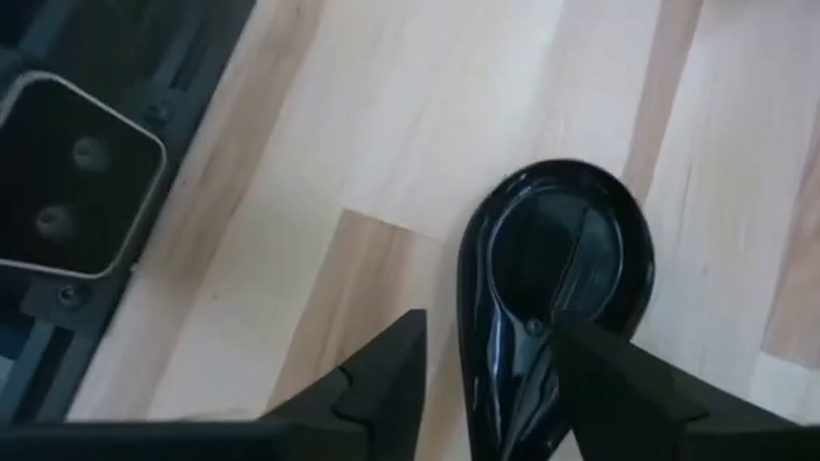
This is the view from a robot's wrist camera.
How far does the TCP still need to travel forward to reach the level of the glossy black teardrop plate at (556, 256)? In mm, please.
18 millimeters
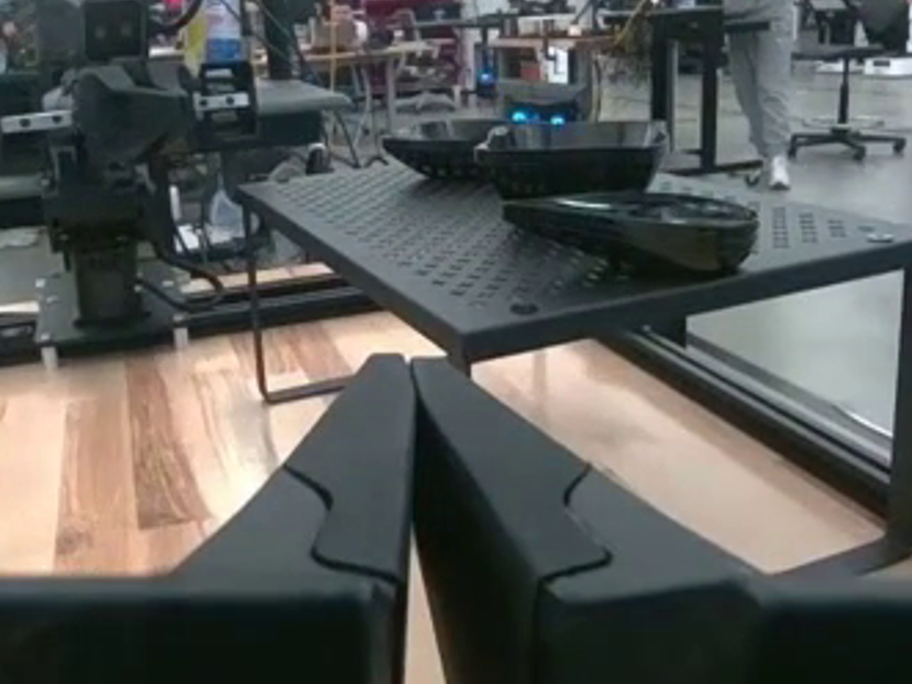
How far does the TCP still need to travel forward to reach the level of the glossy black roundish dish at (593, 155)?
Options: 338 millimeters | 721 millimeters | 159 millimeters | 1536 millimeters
338 millimeters
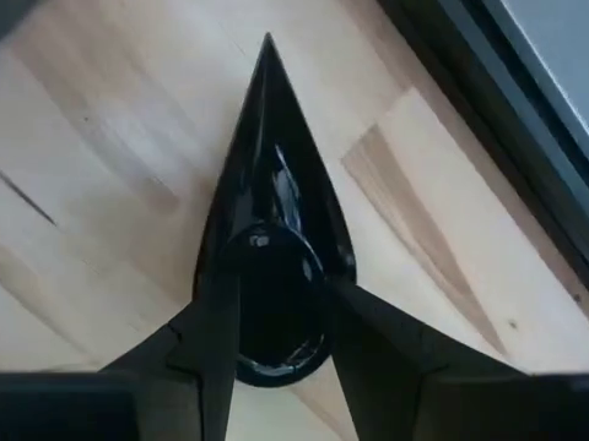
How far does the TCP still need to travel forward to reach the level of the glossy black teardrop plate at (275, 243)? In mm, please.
6 millimeters
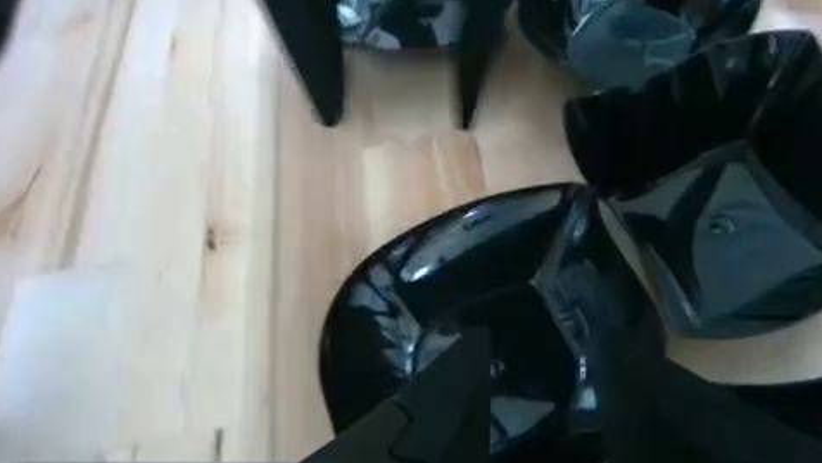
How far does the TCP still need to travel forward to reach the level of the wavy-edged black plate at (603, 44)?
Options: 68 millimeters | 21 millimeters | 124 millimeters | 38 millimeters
124 millimeters
